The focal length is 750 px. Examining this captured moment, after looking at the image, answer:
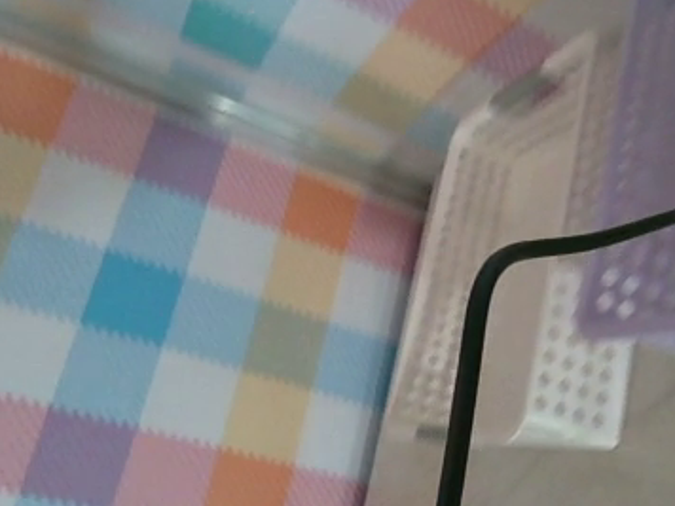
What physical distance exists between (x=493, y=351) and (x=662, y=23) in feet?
1.000

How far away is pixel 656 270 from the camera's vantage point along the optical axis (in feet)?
1.429

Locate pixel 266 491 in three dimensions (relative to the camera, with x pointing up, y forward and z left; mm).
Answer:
(-264, 826, 77)

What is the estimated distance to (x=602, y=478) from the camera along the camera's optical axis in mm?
470

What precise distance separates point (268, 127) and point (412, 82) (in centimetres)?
21.2

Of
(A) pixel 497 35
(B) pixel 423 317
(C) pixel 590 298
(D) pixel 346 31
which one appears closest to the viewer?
(C) pixel 590 298

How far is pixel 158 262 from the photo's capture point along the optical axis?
85.4 centimetres

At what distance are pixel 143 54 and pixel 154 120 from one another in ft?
0.242

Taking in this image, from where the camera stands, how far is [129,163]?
87.4cm

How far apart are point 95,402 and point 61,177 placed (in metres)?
0.245

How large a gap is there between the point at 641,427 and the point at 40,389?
1.927 feet

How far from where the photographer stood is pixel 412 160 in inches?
37.19

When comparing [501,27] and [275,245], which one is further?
[275,245]

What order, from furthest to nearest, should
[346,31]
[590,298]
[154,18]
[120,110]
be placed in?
[120,110], [154,18], [346,31], [590,298]

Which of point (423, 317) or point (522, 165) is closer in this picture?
point (423, 317)

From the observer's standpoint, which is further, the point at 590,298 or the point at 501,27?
the point at 501,27

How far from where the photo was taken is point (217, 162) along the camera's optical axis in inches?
35.96

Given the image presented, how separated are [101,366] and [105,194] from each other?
190 millimetres

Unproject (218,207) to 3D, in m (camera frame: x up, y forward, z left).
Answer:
(0.052, 0.898, 0.136)

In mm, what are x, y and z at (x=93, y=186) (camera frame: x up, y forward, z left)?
(71, 853, 263)

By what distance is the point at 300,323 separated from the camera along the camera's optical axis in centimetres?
89.4

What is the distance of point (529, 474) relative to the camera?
1.786 feet

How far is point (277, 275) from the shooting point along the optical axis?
35.43 inches
